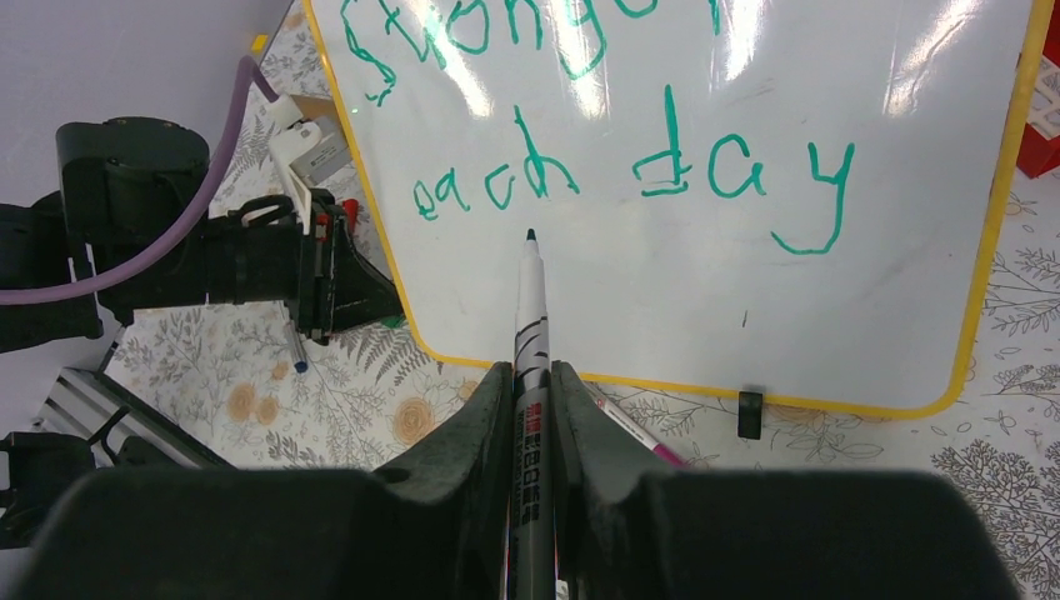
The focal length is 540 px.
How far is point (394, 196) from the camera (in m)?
0.362
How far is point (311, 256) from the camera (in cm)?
37.6
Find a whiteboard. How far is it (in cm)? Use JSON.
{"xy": [734, 146], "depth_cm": 26.1}
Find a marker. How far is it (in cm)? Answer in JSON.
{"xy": [531, 531], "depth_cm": 10.0}
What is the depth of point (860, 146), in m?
0.240
